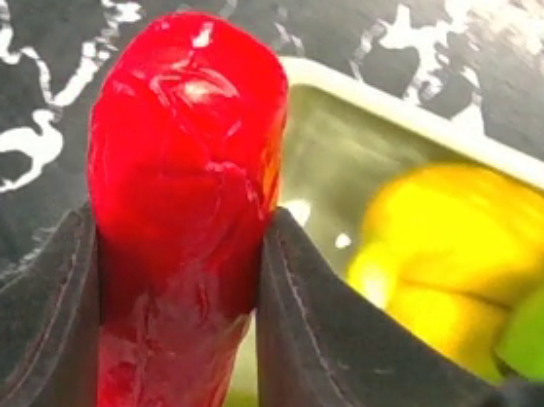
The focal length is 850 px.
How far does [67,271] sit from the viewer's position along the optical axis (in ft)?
0.359

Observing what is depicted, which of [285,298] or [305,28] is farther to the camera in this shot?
[305,28]

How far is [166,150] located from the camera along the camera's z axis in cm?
11.5

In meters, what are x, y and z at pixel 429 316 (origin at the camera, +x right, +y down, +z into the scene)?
(0.043, 0.031, 0.244)

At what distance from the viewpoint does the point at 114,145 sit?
0.388ft

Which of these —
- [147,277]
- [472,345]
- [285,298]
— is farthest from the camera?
[472,345]

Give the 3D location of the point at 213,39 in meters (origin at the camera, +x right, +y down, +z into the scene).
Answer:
(-0.008, -0.023, 0.116)

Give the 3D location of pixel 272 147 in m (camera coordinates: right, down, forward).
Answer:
(0.000, -0.008, 0.122)

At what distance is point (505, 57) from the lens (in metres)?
0.278

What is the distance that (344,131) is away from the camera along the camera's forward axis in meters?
0.285

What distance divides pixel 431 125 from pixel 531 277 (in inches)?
2.69

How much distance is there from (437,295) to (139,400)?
12.0 centimetres

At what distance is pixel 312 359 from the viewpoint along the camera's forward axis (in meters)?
0.085

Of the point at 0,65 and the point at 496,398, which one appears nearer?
the point at 496,398

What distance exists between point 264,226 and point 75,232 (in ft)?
0.094

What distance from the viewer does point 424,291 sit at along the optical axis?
0.798 feet

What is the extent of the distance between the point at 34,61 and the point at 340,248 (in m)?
0.128

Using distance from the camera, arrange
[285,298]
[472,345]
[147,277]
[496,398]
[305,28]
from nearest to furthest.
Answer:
[496,398] → [285,298] → [147,277] → [472,345] → [305,28]

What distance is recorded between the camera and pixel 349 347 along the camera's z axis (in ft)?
0.287

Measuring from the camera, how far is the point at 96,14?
294mm

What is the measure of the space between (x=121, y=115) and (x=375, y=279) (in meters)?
0.132

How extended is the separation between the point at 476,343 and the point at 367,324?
165 mm

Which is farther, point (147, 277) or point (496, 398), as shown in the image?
point (147, 277)
